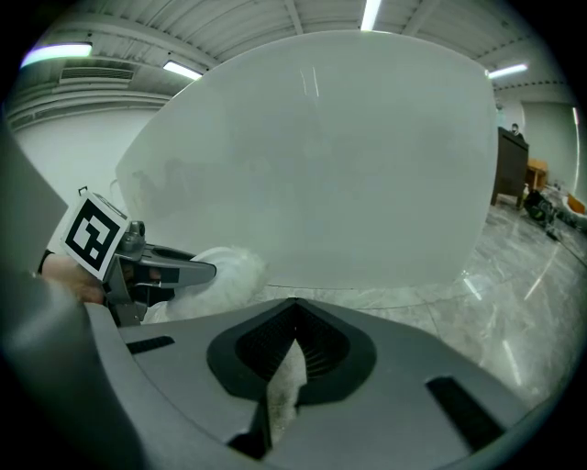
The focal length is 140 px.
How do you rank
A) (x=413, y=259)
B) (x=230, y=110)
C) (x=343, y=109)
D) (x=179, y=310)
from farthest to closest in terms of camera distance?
(x=413, y=259) > (x=230, y=110) > (x=343, y=109) > (x=179, y=310)

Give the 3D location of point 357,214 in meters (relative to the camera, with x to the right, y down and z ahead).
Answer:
(0.118, -0.035, 0.247)

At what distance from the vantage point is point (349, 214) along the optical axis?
0.25 m

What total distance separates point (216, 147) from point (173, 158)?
150 mm

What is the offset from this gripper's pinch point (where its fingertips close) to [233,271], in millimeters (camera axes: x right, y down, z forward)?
(-84, 3, 84)

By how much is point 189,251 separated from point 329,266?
45.7 centimetres

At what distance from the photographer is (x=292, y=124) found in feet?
0.64

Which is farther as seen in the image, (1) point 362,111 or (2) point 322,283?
(2) point 322,283

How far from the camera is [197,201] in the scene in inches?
11.96

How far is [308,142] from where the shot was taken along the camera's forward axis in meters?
0.20

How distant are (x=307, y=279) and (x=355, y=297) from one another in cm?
13.3

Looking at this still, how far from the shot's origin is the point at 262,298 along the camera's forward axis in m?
0.37

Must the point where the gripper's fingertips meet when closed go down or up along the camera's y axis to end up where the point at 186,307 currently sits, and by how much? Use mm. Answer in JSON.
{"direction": "down", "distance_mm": 49}

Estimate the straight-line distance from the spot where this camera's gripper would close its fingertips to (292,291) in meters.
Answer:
0.29

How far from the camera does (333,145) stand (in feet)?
0.66

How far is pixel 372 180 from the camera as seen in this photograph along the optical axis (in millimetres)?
213

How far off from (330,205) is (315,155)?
92 millimetres

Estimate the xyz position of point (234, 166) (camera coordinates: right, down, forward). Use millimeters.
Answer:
(-120, -132, 247)

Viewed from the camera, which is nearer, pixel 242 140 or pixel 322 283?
pixel 242 140

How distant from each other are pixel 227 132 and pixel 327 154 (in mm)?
195

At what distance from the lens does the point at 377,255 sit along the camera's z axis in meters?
0.28

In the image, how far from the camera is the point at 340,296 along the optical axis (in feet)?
1.09

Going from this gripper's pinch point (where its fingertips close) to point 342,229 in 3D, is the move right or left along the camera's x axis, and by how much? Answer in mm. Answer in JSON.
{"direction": "right", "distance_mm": 102}

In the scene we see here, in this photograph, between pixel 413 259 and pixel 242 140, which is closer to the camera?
pixel 242 140

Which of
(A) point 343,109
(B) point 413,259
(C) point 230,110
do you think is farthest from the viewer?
(B) point 413,259

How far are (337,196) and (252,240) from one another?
21.7 cm

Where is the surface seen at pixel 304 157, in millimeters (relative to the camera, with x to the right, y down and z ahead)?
(17, -129, 218)
